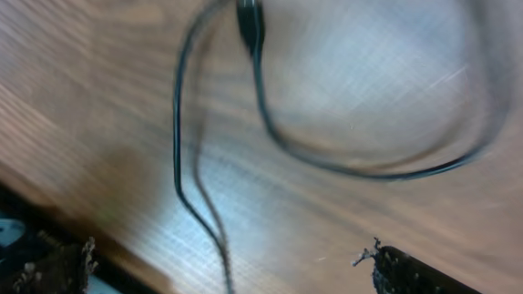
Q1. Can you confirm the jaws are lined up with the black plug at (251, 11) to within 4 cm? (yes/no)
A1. no

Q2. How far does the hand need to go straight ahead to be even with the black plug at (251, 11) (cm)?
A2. Around 15.0 cm forward.

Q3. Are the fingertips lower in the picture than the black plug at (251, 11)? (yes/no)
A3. Yes.

